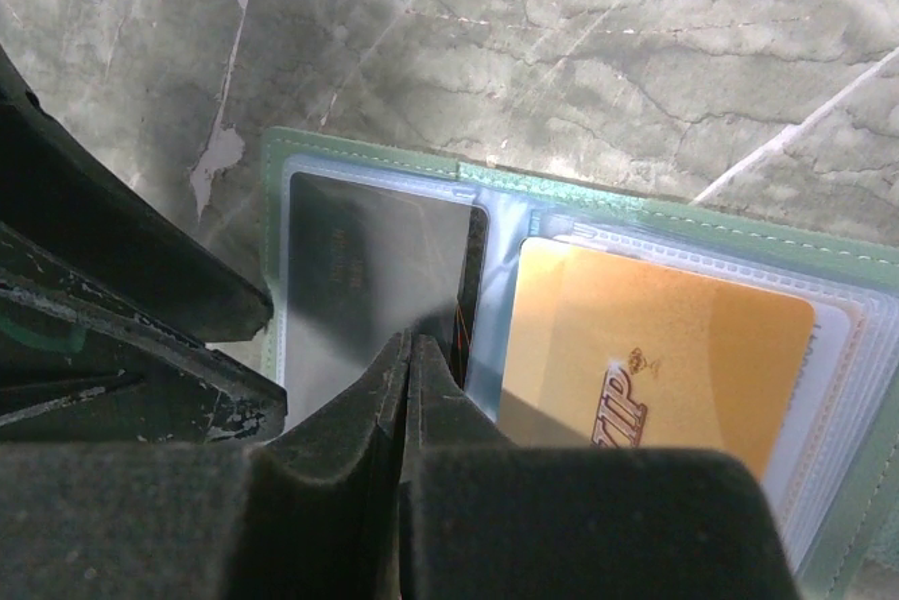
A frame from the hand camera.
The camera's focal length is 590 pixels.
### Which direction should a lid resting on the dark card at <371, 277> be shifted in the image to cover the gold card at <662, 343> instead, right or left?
Right

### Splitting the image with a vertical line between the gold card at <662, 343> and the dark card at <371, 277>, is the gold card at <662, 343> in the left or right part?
Right

